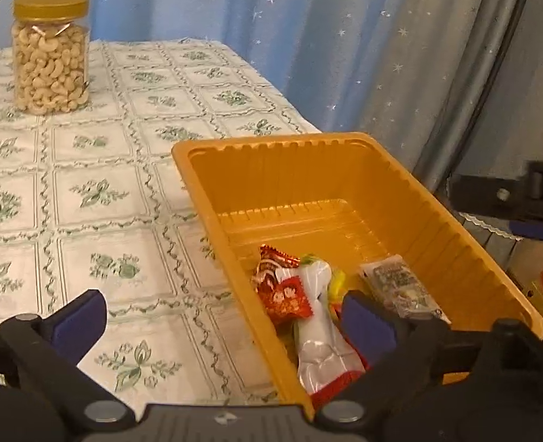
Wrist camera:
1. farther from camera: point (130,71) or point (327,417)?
point (130,71)
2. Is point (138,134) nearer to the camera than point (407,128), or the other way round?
point (138,134)
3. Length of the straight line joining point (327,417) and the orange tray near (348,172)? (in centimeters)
36.8
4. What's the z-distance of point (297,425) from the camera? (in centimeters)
6.0
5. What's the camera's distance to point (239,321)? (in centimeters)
28.8
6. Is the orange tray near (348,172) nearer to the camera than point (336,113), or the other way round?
orange tray near (348,172)
